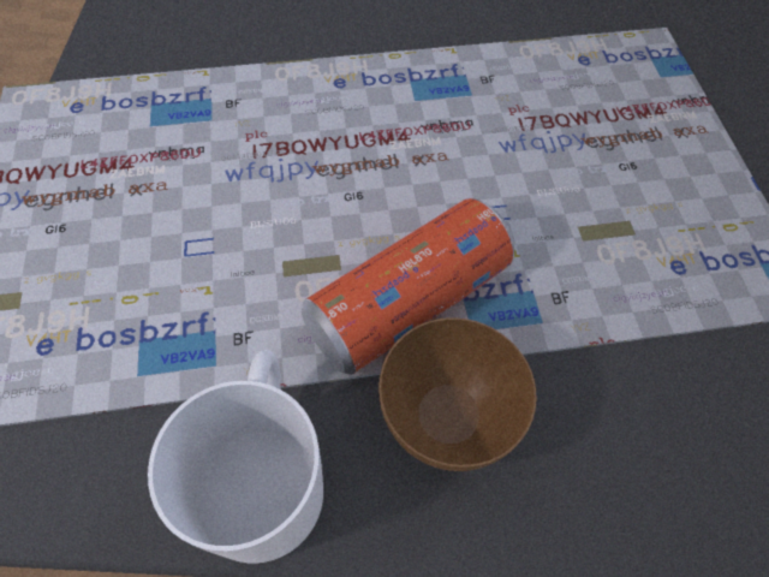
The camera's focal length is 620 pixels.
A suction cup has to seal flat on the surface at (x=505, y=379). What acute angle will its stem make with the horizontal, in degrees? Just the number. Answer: 30
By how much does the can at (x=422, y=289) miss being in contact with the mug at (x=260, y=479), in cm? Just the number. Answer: 2.9
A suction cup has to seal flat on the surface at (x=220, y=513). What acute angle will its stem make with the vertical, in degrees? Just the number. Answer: 0
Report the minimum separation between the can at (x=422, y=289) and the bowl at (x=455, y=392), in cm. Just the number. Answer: 0.8
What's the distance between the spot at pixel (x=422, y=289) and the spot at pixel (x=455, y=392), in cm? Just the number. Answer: 6.9
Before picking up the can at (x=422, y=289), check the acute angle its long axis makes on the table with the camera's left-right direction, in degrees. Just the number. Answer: 37
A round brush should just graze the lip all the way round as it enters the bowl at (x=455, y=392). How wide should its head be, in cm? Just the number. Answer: 8.3
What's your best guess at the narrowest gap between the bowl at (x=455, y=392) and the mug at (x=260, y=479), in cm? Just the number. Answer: 3.8
